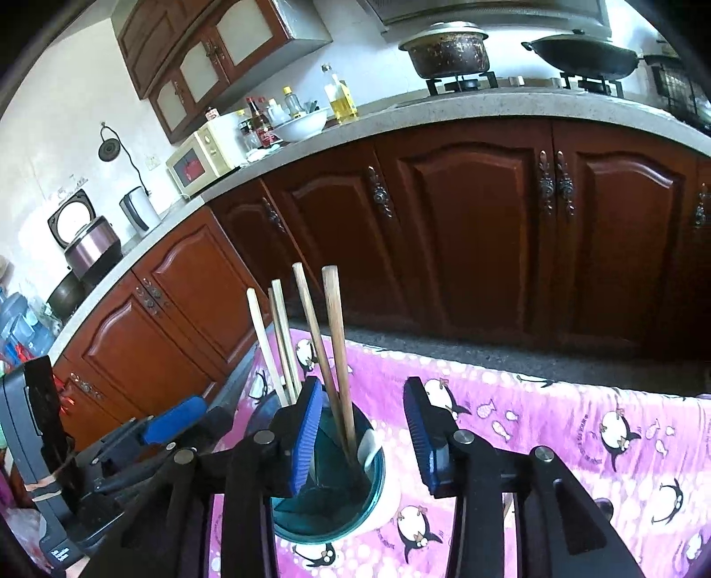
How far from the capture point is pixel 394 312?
0.967m

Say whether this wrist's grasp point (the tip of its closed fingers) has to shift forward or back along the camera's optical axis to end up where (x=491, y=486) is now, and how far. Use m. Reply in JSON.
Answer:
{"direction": "back", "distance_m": 0.073}

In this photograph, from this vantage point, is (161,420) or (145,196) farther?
(145,196)

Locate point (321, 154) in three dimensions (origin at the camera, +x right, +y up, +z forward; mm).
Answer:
(-93, 413, 614)

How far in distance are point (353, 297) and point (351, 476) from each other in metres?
0.846

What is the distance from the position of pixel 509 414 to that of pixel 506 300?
1.850 feet

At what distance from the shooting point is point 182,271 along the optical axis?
0.925 m

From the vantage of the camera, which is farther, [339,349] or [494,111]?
[494,111]

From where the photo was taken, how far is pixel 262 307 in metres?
1.301

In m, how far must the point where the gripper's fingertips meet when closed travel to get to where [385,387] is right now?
0.177

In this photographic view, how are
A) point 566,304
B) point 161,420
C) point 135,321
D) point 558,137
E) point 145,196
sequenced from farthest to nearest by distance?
point 145,196, point 135,321, point 566,304, point 558,137, point 161,420

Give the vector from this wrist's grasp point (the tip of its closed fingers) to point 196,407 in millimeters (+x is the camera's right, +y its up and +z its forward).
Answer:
(-127, -34, 49)

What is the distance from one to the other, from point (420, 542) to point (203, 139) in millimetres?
1467

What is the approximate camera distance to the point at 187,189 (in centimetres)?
117.6

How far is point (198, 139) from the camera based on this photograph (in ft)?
2.967

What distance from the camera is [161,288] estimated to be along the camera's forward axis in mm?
854

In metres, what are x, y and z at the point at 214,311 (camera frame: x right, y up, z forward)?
(-0.625, 0.018, 1.078)

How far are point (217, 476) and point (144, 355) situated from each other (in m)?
1.086

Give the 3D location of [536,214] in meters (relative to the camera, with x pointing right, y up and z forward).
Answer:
(0.391, 0.224, 0.481)

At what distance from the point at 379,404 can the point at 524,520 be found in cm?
25.5

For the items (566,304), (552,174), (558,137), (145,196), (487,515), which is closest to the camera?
(487,515)

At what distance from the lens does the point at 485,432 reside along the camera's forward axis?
0.233 m

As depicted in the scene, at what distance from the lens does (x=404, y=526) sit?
8.39 inches

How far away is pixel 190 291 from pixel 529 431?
115.7cm

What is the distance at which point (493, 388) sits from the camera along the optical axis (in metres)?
0.237

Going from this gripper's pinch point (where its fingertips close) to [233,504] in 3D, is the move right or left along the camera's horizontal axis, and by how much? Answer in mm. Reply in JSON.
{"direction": "left", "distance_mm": 32}

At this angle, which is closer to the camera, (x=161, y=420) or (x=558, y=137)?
(x=161, y=420)
